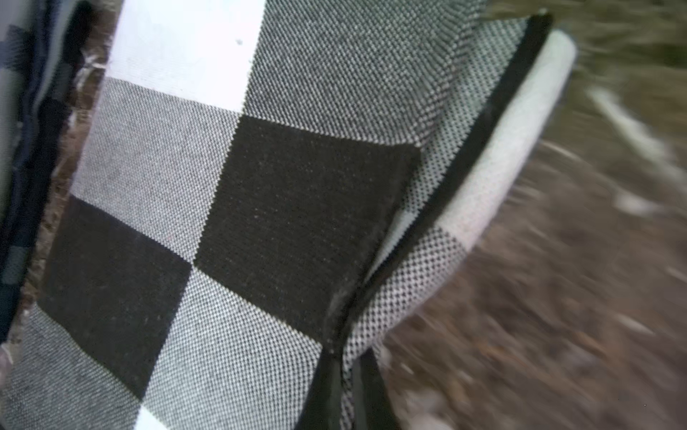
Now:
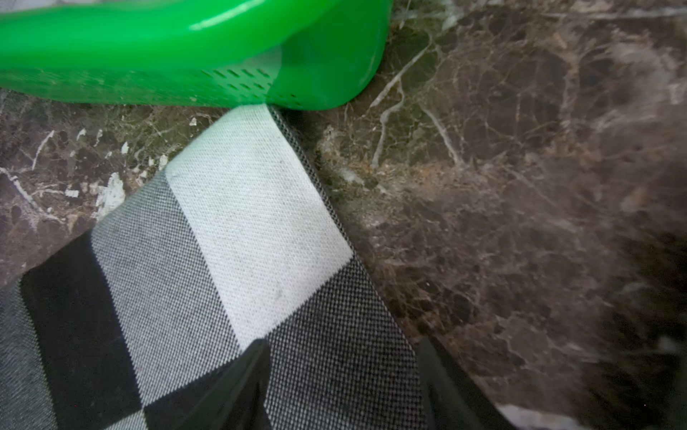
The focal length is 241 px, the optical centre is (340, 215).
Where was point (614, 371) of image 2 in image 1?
out of view
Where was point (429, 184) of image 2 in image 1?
out of view
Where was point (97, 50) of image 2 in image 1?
out of view
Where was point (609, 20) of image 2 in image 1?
out of view
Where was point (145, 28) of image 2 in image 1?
out of view
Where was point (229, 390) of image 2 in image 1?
on the gripper
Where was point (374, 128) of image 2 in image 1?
out of view
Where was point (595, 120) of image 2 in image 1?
out of view
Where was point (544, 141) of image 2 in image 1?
out of view
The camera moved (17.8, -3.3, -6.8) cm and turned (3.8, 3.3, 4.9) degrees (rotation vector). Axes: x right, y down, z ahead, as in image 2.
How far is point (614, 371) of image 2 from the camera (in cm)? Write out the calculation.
Same point in image 1: out of view, so can't triangulate
Depth: about 10.1 cm
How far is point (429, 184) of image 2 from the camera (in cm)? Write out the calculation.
Same point in image 1: out of view, so can't triangulate
Depth: about 12.9 cm
